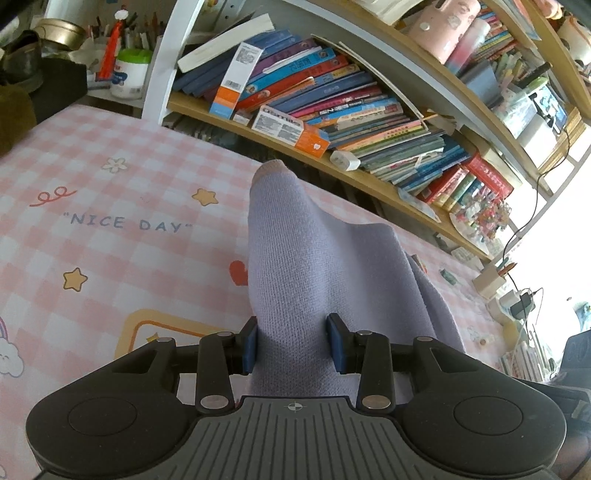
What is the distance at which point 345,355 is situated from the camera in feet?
0.32

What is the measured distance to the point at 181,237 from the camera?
28.2cm

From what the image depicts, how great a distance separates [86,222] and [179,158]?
18.7cm

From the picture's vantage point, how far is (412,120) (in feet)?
1.63

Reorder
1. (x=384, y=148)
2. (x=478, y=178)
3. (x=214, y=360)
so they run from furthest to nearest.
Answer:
(x=478, y=178) → (x=384, y=148) → (x=214, y=360)

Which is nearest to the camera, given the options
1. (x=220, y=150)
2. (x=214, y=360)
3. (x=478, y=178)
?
(x=214, y=360)

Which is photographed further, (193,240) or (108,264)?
(193,240)

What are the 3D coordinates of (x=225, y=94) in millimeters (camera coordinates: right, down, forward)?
(-122, -278, 409)

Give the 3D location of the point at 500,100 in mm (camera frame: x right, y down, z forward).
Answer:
(397, -299, 364)

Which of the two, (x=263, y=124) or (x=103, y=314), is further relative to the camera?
(x=263, y=124)

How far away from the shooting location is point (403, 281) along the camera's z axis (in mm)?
194

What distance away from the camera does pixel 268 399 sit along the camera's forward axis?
0.06 metres

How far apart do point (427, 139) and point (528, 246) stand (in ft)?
1.49

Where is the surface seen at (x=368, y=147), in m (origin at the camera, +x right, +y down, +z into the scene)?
(0.153, -0.228, 0.544)

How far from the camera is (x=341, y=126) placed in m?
0.52

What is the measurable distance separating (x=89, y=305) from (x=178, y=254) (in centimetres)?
10.8

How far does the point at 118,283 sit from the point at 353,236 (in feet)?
0.69

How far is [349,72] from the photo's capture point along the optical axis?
0.43 meters

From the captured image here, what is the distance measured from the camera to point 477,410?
48 millimetres

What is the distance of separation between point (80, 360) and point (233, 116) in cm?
45.3

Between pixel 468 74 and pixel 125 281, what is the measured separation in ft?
1.99

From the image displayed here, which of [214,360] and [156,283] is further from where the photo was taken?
[156,283]

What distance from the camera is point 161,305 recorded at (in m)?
0.22
